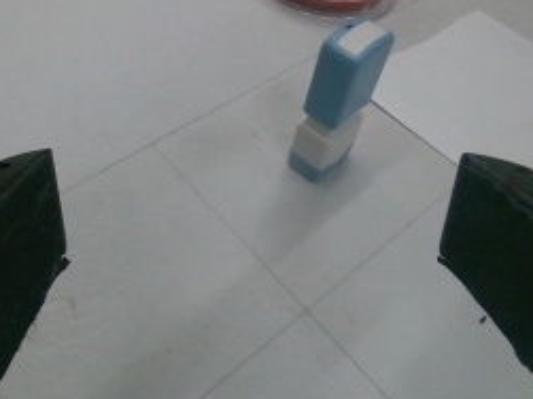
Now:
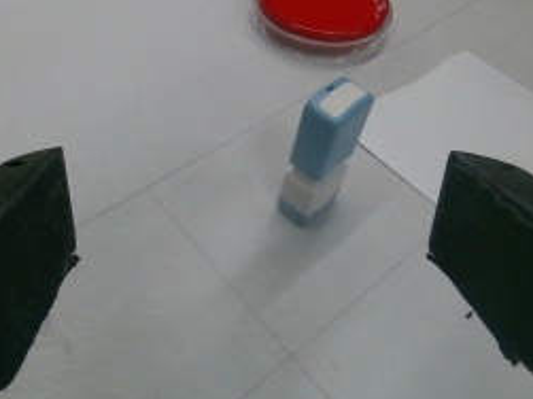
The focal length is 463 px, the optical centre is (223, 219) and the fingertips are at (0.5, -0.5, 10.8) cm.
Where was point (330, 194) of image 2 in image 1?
[344, 146]
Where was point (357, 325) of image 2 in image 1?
[374, 280]
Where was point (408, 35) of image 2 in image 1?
out of view
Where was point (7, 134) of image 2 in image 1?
[5, 89]
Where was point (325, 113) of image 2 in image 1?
[344, 51]
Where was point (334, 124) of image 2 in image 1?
[353, 62]
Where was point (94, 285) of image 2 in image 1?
[99, 240]
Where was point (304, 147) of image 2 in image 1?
[320, 92]
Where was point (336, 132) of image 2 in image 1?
[355, 73]
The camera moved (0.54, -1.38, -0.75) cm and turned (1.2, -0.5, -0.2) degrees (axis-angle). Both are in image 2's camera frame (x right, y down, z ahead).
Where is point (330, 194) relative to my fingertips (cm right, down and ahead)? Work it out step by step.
In image 1: (344, 146)
Lens distortion: small
With the camera's turn undone = (344, 146) rotated by (-1.2, 0.5, 0.2) degrees = (348, 156)
Disparity in y = 156 − 194 = -38 px
Pixels from centre = 156 − 219 = -63 px
Depth = (focal length × move down − pixels from centre × move ahead) / disparity = (463 × (-1.38) − (-63) × (-0.75)) / (-38) = (-638.94 − 47.25) / (-38) = -686.19 / (-38) = 18.1 cm
Right of the camera = (x − centre x) × depth / focal length = (330 − 223) × 18.1 / 463 = 4.2 cm
Down from the camera = (y − centre y) × depth / focal length = (194 − 219) × 18.1 / 463 = -1.0 cm
From the fingertips = (right, down, depth) − fingertips = (4.2, -1.0, 18.1) − (0.5, -0.5, 10.8) = (3.7, -0.5, 7.3) cm
Between the fingers? no
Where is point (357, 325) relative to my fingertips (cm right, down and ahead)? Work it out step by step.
In image 1: (374, 280)
Lens distortion: small
With the camera's turn undone = (374, 280) rotated by (-1.2, 0.5, 0.2) degrees = (379, 291)
Disparity in y = 291 − 325 = -34 px
Pixels from centre = 291 − 219 = 72 px
Depth = (focal length × move down − pixels from centre × move ahead) / disparity = (463 × (-1.38) − 72 × (-0.75)) / (-34) = (-638.94 − (-54)) / (-34) = -584.94 / (-34) = 17.2 cm
Right of the camera = (x − centre x) × depth / focal length = (357 − 223) × 17.2 / 463 = 5.0 cm
Down from the camera = (y − centre y) × depth / focal length = (325 − 219) × 17.2 / 463 = 3.9 cm
From the fingertips = (right, down, depth) − fingertips = (5.0, 3.9, 17.2) − (0.5, -0.5, 10.8) = (4.5, 4.4, 6.4) cm
Between the fingers? no
